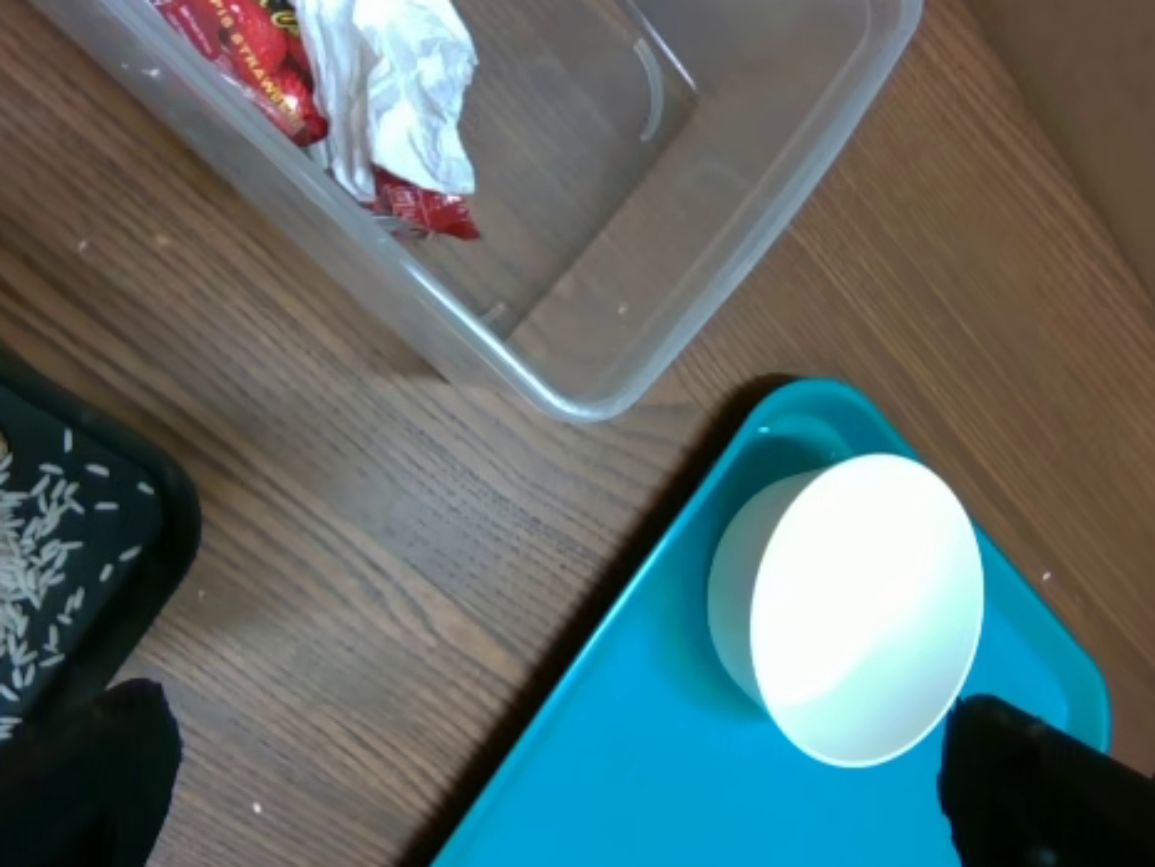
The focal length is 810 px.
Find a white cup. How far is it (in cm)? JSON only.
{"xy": [848, 570], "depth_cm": 34.4}
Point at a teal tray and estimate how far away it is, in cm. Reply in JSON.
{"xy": [649, 788], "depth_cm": 32.4}
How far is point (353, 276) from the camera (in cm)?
26.1
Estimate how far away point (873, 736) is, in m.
0.321
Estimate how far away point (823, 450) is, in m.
0.353
